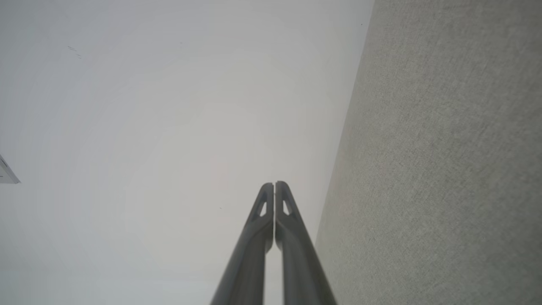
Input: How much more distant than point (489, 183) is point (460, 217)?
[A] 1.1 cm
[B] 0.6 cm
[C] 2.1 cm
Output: C
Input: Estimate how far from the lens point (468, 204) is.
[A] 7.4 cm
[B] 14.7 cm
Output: B
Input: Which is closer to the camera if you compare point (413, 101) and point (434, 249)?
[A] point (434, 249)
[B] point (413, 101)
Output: A
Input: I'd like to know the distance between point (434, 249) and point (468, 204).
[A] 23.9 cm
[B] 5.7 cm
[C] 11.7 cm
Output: B
